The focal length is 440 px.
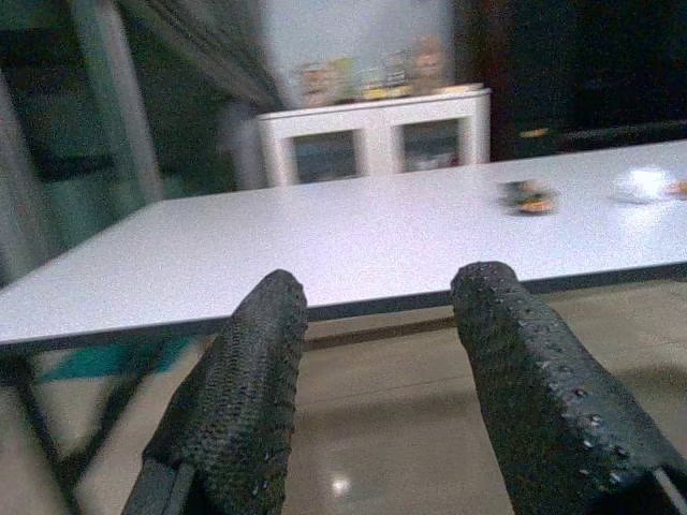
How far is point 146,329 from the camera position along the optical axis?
0.453 meters

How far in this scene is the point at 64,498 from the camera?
1.685 feet

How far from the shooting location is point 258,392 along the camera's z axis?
0.063 meters

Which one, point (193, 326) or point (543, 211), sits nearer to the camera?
point (193, 326)

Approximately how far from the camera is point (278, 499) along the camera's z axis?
2.68 inches

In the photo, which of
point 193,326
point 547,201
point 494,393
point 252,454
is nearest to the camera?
point 252,454

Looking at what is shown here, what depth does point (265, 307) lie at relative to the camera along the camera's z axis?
0.081 metres

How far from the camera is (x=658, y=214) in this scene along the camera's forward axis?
22.54 inches

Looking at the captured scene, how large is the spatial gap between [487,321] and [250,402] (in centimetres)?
4.7

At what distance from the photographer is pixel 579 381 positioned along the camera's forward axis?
6.0 cm

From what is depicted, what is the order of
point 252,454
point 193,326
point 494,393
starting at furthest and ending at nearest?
point 193,326 > point 494,393 > point 252,454

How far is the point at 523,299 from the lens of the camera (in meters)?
0.079

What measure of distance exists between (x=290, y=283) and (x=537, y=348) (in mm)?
50

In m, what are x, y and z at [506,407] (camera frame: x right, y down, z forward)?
(0.027, 0.026, 0.074)

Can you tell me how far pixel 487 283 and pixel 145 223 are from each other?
0.858m

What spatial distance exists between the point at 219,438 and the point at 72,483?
60.7 centimetres

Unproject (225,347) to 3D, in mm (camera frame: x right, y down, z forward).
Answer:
(-20, 14, 70)

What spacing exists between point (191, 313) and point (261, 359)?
419mm

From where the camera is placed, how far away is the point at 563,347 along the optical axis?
66 millimetres

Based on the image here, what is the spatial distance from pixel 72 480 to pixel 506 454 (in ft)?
2.006

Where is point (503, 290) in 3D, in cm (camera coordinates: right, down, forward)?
(3.0, 0.6, 8.3)

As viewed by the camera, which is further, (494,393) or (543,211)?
(543,211)

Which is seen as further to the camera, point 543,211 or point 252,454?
point 543,211
